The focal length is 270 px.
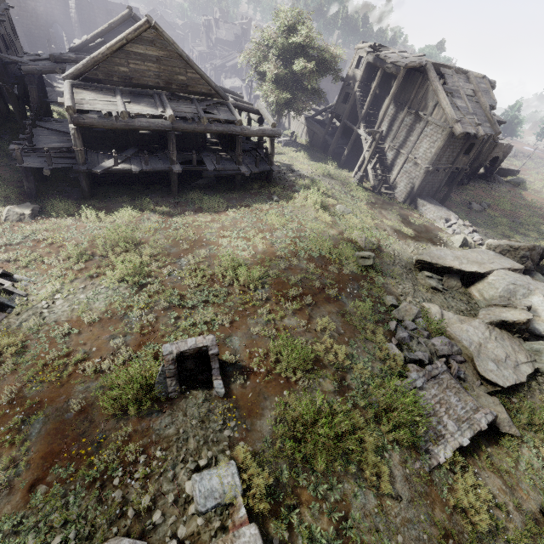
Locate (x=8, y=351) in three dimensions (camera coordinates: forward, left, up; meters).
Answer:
(7.66, 7.44, -2.24)

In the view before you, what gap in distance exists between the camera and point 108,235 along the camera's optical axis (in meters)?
11.5

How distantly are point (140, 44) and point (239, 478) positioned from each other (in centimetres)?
1912

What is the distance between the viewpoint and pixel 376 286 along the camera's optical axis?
1270 cm

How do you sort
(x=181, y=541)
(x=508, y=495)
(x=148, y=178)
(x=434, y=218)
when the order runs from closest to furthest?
(x=181, y=541)
(x=508, y=495)
(x=148, y=178)
(x=434, y=218)

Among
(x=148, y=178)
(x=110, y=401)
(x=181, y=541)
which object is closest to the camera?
(x=181, y=541)

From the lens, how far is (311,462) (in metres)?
6.04

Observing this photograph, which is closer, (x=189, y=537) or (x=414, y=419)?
(x=189, y=537)

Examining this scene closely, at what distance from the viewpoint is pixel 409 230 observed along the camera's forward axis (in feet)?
64.7

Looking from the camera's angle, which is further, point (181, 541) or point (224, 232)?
point (224, 232)

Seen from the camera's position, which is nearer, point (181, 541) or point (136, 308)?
point (181, 541)

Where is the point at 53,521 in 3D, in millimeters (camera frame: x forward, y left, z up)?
(4805, 3866, -4407)

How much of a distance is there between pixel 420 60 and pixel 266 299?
924 inches

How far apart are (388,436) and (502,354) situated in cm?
710

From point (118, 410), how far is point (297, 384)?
4.49 metres

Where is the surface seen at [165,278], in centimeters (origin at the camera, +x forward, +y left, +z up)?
(1084, 425, -25)

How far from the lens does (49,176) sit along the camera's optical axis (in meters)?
16.3

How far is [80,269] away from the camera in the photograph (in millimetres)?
10781

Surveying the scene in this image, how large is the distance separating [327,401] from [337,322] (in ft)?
11.1

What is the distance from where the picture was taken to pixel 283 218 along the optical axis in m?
15.7

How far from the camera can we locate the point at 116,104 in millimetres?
13977

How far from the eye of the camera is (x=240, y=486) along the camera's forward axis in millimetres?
5301

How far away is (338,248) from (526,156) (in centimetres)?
7700
